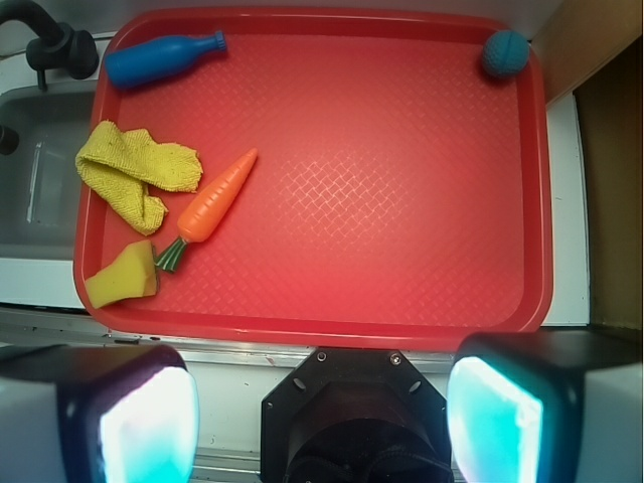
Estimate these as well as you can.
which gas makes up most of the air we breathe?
nitrogen
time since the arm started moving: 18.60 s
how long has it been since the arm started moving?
18.60 s
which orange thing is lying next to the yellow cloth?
the toy carrot is lying next to the yellow cloth.
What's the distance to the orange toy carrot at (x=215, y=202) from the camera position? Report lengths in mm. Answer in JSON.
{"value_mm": 279}
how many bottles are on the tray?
just one
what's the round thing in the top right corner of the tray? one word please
ball
